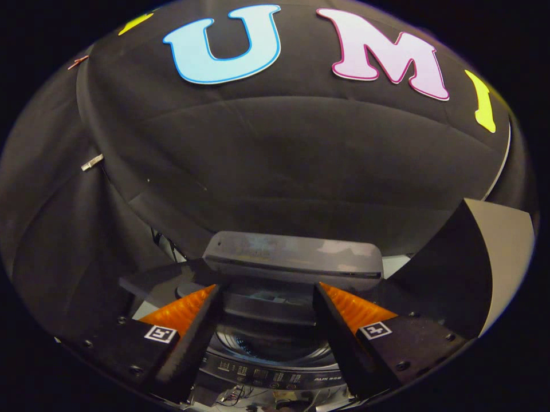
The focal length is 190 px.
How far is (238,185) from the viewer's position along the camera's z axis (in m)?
0.617

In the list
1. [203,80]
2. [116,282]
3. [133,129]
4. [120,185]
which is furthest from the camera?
[116,282]

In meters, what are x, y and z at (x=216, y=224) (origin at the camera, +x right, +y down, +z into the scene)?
(-0.262, 0.095, 0.816)

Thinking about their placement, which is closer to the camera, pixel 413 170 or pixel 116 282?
pixel 413 170

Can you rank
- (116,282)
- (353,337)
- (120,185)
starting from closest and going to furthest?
(353,337), (120,185), (116,282)

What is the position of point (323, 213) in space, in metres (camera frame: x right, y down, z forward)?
(0.175, 0.029, 0.664)

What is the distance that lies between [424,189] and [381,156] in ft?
0.784

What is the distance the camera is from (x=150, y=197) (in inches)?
28.13

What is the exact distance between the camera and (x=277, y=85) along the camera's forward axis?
36.2cm

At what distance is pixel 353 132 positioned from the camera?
0.423 m

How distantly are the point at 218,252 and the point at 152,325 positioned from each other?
325 millimetres

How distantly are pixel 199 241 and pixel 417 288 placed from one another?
0.984 metres

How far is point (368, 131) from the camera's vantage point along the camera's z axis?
0.411 m

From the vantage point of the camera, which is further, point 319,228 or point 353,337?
point 319,228

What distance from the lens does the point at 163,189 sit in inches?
26.62

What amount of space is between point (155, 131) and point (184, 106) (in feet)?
0.507

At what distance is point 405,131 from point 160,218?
1.056 meters

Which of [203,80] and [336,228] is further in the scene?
[336,228]

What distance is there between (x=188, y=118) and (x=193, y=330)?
0.557m

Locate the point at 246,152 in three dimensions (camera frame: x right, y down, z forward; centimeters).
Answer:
(-8.2, -17.7, 51.5)

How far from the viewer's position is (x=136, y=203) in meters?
0.697

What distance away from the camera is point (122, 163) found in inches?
22.20

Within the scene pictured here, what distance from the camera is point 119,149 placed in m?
0.517
